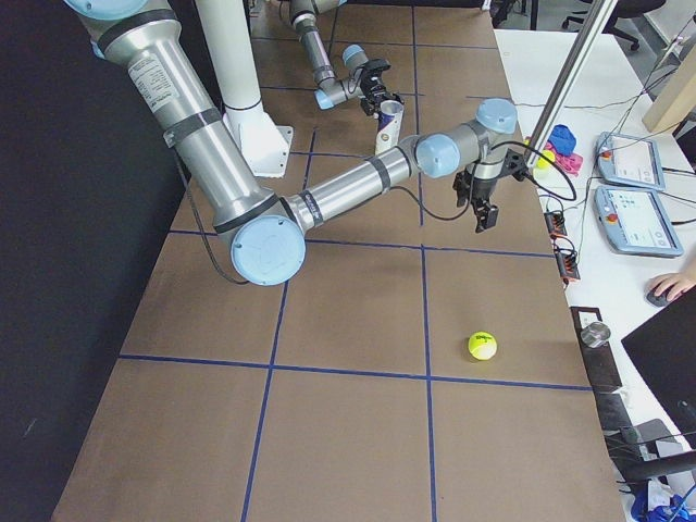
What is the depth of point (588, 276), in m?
1.299
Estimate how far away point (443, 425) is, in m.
0.939
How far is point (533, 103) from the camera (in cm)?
182.9
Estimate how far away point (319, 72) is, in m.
1.504
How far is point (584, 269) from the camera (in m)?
1.309
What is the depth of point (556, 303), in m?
1.124
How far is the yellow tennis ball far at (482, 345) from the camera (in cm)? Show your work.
Endpoints: (468, 345), (496, 345)
Real size: about 6.8 cm
Size in the image = 496 - 468 = 28 px
Focal length: about 400 px
Distance from the camera = focal length * real size / size in the image = 400 * 6.8 / 28 = 97.1 cm
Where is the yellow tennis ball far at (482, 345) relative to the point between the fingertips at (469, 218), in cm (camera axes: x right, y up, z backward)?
2.8, -31.7, 1.3
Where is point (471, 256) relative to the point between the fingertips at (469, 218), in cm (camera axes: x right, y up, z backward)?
7.0, -9.6, -20.8
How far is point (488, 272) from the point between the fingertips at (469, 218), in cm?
25.2
